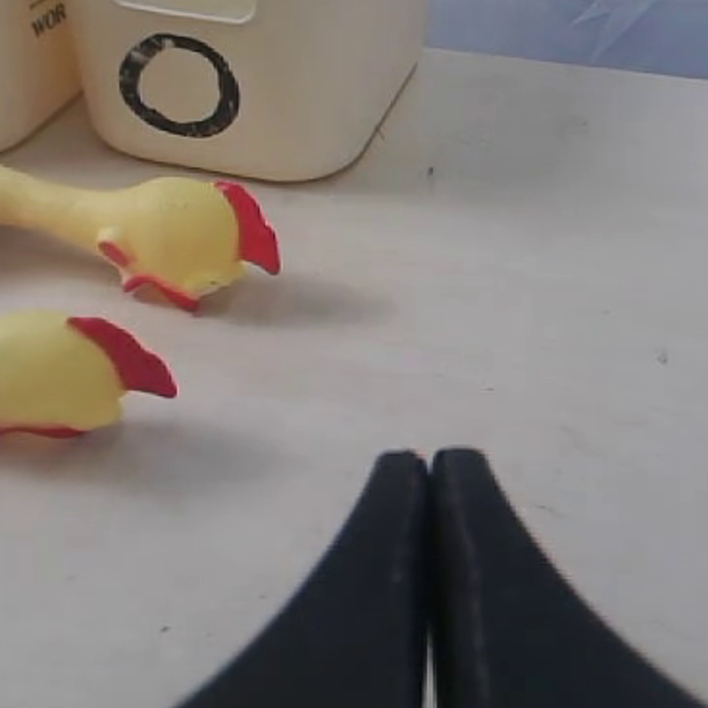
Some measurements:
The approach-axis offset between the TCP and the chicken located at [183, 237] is 27.5cm.
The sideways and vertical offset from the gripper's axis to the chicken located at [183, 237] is 10.0cm left and 5.5cm down.
